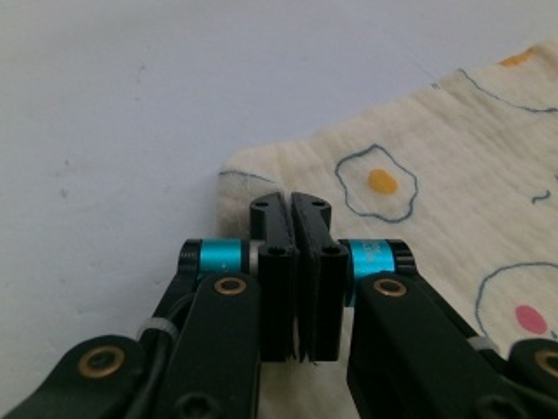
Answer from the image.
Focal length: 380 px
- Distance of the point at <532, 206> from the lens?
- 0.134 metres
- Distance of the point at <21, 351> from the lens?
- 0.092 metres
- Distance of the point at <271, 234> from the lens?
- 0.084 metres
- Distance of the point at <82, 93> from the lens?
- 0.139 metres
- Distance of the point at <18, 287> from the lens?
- 0.100 metres
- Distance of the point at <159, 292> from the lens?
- 0.104 metres
